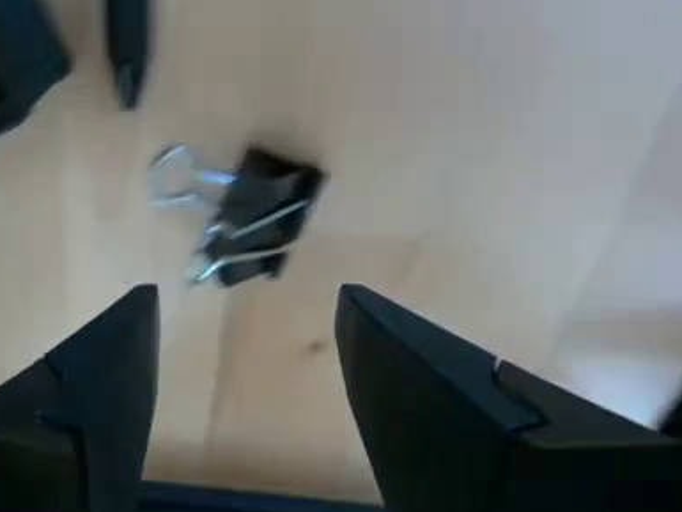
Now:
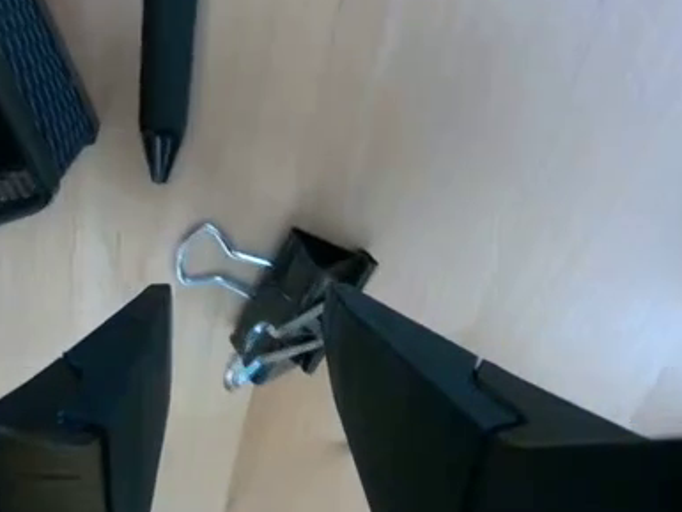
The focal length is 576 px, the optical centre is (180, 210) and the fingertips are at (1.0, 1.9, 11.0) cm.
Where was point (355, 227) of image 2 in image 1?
[307, 144]
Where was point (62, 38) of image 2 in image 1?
out of view
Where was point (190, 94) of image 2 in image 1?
[151, 31]
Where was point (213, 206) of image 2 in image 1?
[180, 128]
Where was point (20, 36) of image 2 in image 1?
out of view
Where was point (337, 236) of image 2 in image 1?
[292, 151]
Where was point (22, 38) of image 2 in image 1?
out of view
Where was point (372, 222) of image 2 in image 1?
[322, 138]
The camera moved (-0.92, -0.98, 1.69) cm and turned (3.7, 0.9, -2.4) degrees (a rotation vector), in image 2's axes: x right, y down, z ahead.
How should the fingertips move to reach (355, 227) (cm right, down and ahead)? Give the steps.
Same point in image 1: (307, 144)
Lens distortion: small
Corrected for the turn = (307, 144) rotated by (-3.7, -0.9, 2.4) degrees = (299, 187)
Parallax in x = 299 - 355 = -56 px
Pixels from centre = 299 - 180 = 119 px
Depth = (focal length * move right - pixels from centre * move ahead) / parallax = (576 * (-0.92) - 119 * 1.69) / (-56) = (-529.92 - 201.11) / (-56) = -731.03 / (-56) = 13.1 cm
Right of the camera = (x - centre x) * depth / focal length = (355 - 180) * 13.1 / 576 = 4.0 cm
Down from the camera = (y - centre y) * depth / focal length = (227 - 210) * 13.1 / 576 = 0.4 cm
Offset = (right, down, depth) - fingertips = (4.0, 0.4, 13.1) - (1.0, 1.9, 11.0) = (3.0, -1.5, 2.1) cm
Is that point where the fingertips would close? no
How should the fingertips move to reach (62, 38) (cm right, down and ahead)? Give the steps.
Same point in image 1: out of view, so can't triangulate
Estimated depth ≈ 11.1 cm
Right of the camera = (x - centre x) * depth / focal length = (62 - 180) * 11.1 / 576 = -2.3 cm
Down from the camera = (y - centre y) * depth / focal length = (38 - 210) * 11.1 / 576 = -3.3 cm
Offset = (right, down, depth) - fingertips = (-2.3, -3.3, 11.1) - (1.0, 1.9, 11.0) = (-3.3, -5.2, 0.1) cm
Is that point where the fingertips would close? no
